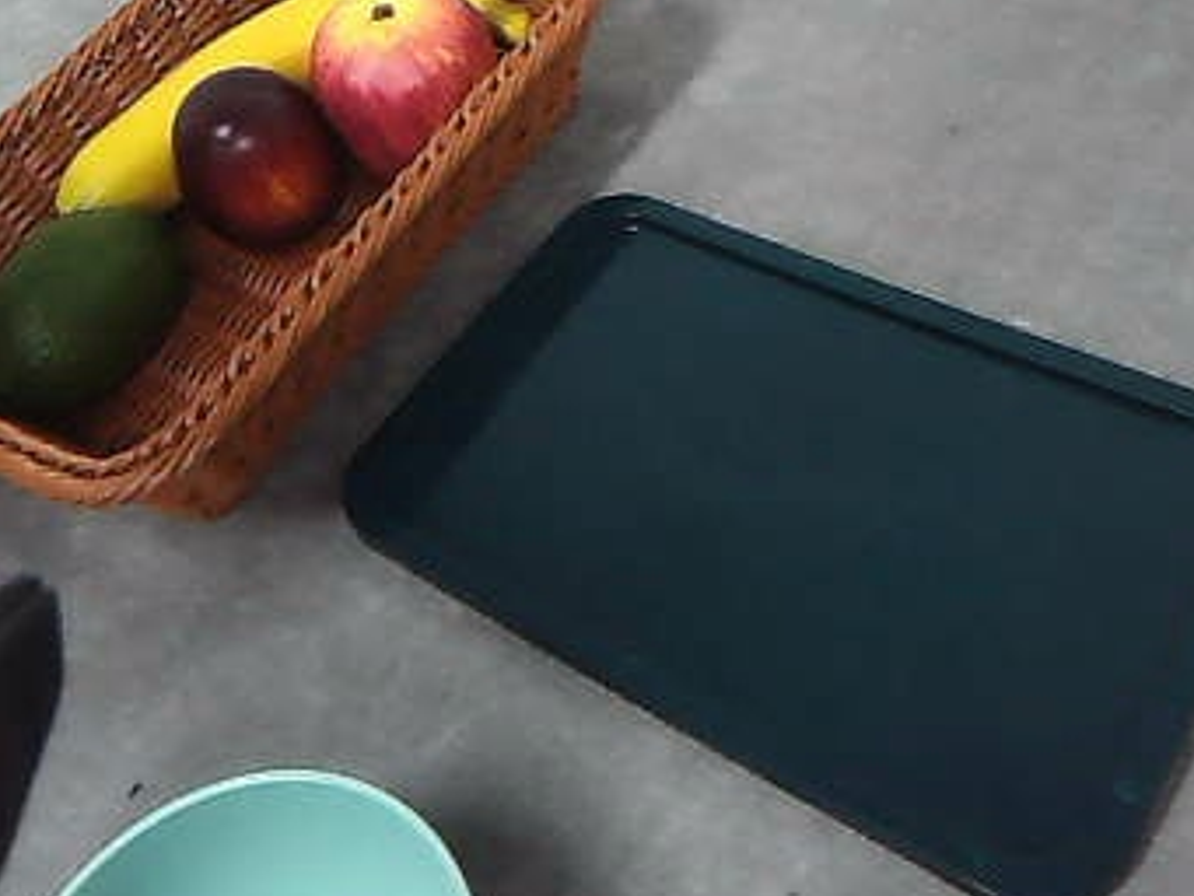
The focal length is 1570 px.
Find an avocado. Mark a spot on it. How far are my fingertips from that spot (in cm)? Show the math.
Where the fingertips would meet: at (649, 622), depth ≈ 12.3 cm
Avocado: at (85, 302), depth ≈ 55.6 cm
Forward = object depth - fingertip depth = 55.6 - 12.3 = 43.3 cm
Right of the fingertips ≈ -19.5 cm
Down from the fingertips ≈ -0.9 cm
Straight-line distance = sqrt(forward^2 + right^2 + down^2) = sqrt(43.3^2 + (-19.5)^2 + (-0.9)^2) = 47.5 cm
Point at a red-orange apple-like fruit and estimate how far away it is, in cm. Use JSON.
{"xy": [404, 47], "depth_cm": 58.0}
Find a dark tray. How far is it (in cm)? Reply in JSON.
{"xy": [894, 544], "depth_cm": 47.0}
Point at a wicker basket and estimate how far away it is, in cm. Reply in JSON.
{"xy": [183, 439], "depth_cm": 48.1}
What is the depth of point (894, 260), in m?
0.552
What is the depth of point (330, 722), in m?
0.472
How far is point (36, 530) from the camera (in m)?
0.551
